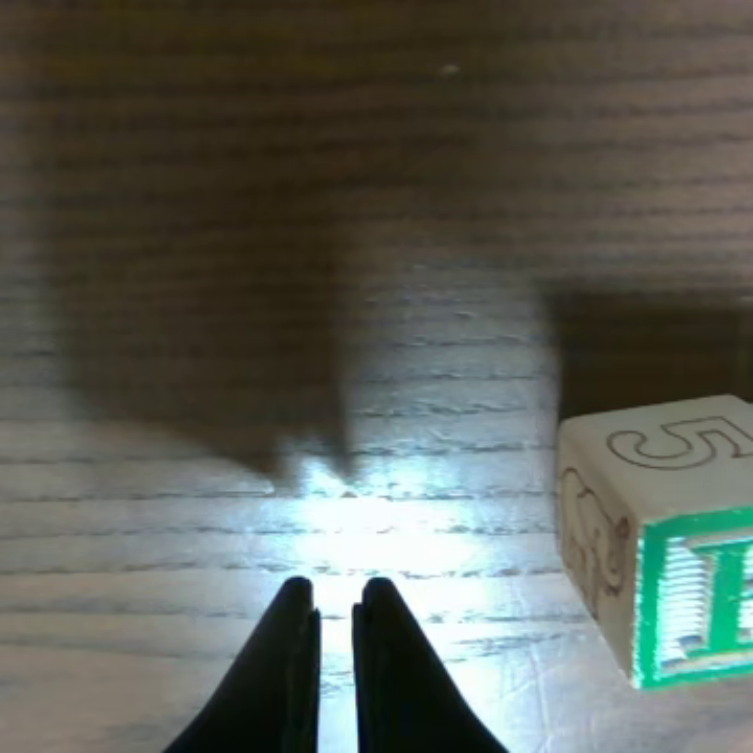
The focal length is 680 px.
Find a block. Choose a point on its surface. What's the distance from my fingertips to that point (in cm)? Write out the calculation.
Where the fingertips would meet: pixel (324, 618), depth ~ 9.5 cm
Block: pixel (714, 523), depth ~ 8.2 cm
Forward = object depth - fingertip depth = 8.2 - 9.5 = -1.3 cm
Right of the fingertips ~ 4.8 cm
Down from the fingertips ~ -1.6 cm
Total distance = sqrt(forward**2 + right**2 + down**2) = sqrt((-1.3)**2 + 4.8**2 + (-1.6)**2) = 5.2 cm
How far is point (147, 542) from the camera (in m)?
0.115
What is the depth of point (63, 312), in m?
0.100
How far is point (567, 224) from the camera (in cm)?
9.9
